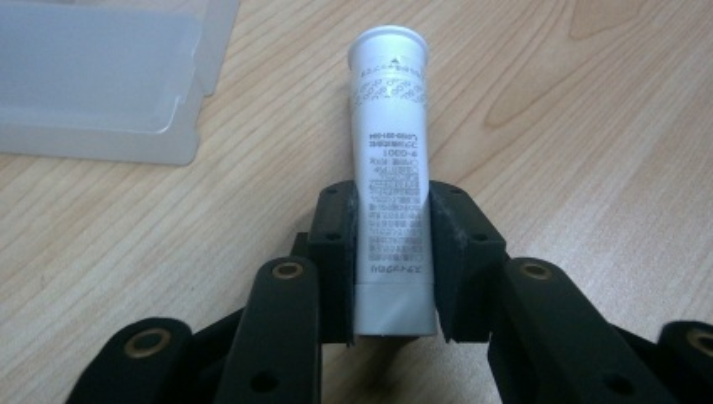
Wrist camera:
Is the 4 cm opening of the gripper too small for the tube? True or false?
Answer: false
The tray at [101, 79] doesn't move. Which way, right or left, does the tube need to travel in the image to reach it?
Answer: left
